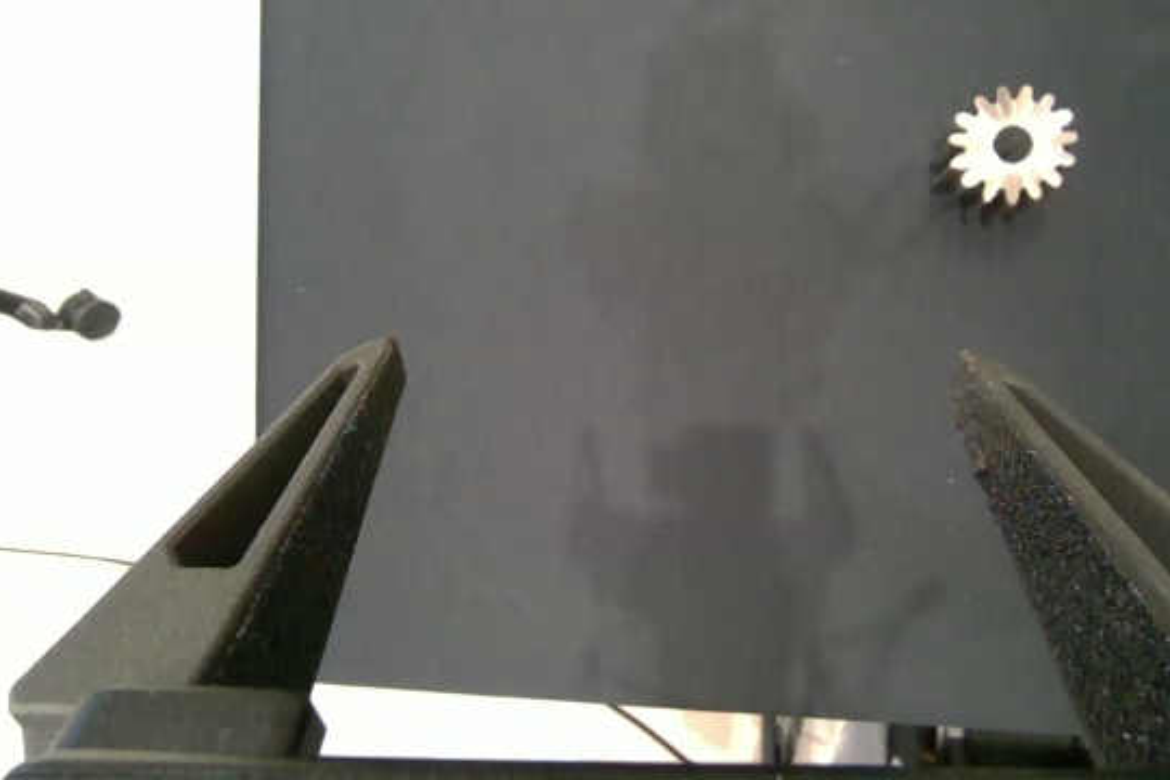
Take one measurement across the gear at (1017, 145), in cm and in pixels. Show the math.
Real size: about 4.8 cm
Edge pixels: (950, 145), (1069, 145)
Size in the image = 1069 - 950 = 119 px
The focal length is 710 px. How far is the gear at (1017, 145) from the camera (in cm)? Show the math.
Depth = focal length * real size / size in the image = 710 * 4.8 / 119 = 28.6 cm
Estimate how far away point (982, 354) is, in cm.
32.4
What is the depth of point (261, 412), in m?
0.381
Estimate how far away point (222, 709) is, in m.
0.062
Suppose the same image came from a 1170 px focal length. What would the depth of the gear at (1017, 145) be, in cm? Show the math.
Depth = focal length * real size / size in the image = 1170 * 4.8 / 119 = 47.2 cm
